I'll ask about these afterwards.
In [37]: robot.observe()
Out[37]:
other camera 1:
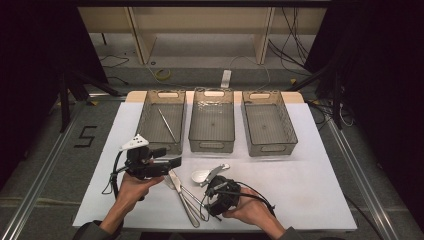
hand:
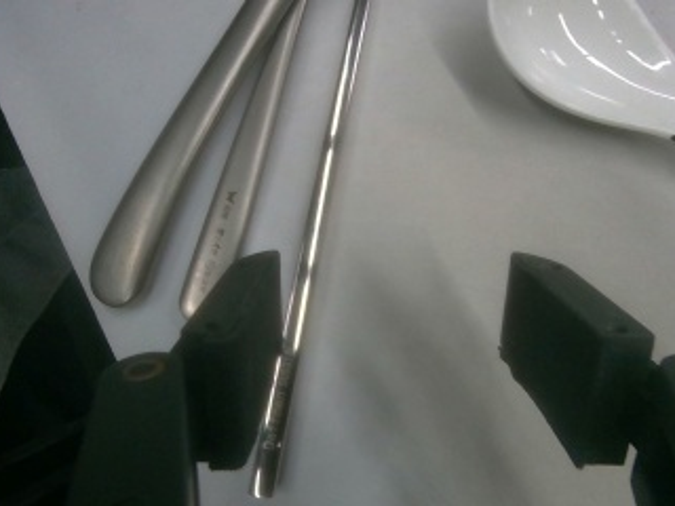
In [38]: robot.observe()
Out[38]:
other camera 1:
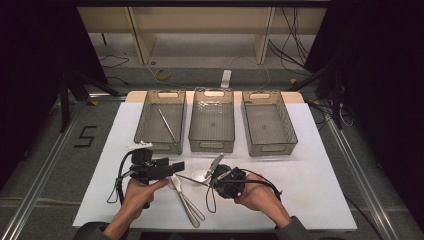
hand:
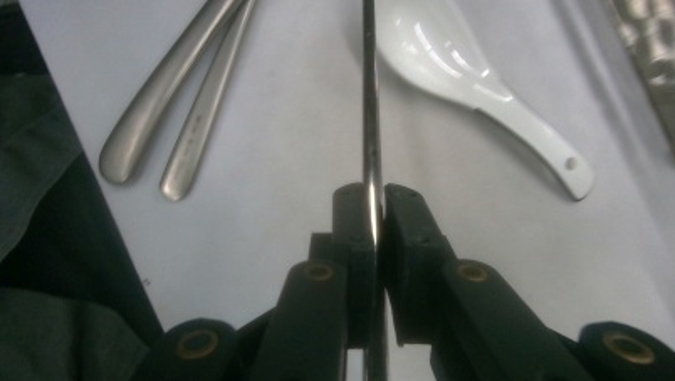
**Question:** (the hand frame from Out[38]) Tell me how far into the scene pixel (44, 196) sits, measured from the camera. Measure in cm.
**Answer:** 19.1

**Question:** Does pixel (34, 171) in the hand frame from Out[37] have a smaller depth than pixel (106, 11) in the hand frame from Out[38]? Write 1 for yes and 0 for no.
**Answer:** 1

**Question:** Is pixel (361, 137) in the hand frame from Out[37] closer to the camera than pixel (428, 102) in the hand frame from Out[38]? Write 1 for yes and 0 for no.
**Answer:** 1

